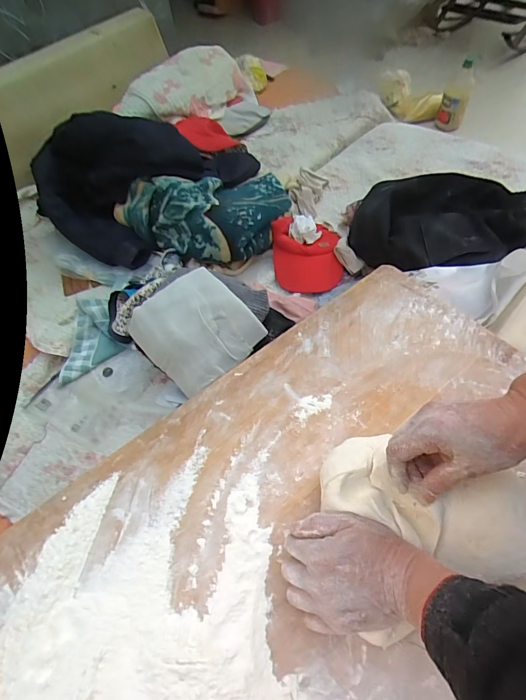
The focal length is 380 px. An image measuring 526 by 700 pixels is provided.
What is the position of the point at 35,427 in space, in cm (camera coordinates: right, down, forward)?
(-44.8, 15.3, 75.6)

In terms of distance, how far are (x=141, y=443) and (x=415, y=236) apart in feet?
2.24

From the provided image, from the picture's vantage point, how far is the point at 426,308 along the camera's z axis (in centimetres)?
53.0

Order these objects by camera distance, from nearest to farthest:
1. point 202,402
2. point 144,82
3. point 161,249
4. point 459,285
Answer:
point 202,402
point 459,285
point 161,249
point 144,82

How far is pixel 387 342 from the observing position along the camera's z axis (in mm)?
507

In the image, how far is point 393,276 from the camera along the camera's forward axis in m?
0.57

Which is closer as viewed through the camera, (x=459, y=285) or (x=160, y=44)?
(x=459, y=285)

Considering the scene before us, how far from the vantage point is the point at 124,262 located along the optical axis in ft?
3.05

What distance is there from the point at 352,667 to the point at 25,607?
297mm

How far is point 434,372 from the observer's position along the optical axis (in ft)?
1.56

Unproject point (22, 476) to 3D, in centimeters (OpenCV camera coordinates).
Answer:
(-44.1, 23.3, 70.6)

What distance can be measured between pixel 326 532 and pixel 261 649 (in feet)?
0.38

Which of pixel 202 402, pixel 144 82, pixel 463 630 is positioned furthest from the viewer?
pixel 144 82

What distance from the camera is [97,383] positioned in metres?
0.80

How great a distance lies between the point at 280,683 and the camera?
0.32 m

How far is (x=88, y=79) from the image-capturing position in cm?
104.0

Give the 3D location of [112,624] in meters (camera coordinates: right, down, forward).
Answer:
(-0.136, 0.247, 0.346)

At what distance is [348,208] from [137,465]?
2.995ft

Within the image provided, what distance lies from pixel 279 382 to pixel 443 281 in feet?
1.43

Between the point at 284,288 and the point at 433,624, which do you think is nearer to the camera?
the point at 433,624

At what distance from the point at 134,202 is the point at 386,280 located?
2.168ft

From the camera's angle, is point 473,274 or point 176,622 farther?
point 473,274

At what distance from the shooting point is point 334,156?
4.088 feet
